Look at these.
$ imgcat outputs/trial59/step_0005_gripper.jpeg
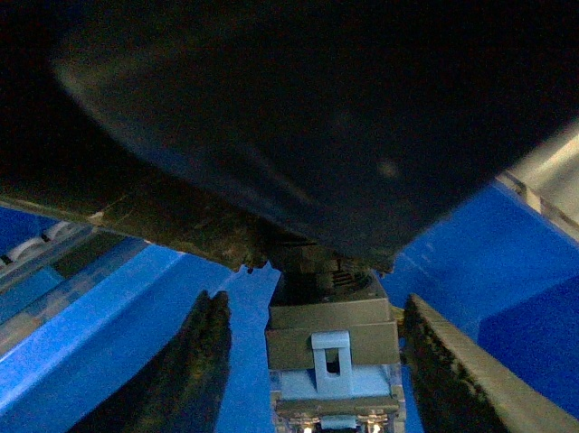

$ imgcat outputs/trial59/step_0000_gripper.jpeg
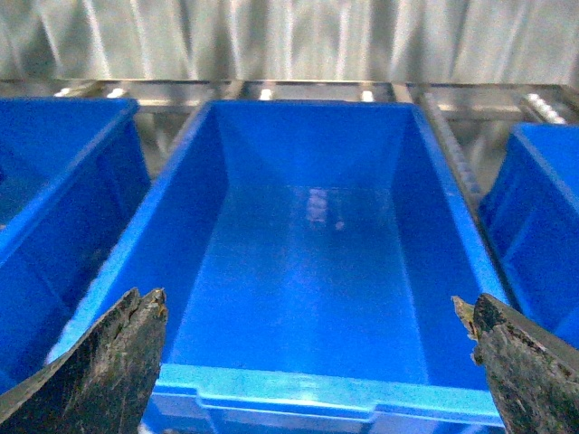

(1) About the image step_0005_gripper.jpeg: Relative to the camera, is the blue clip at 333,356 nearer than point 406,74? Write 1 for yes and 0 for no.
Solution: 0
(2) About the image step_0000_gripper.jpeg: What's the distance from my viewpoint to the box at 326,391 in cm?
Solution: Approx. 23.0cm.
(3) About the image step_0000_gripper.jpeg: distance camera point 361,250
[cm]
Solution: Approx. 58.7cm.
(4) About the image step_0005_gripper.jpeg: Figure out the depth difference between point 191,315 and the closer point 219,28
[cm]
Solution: Approx. 3.0cm.
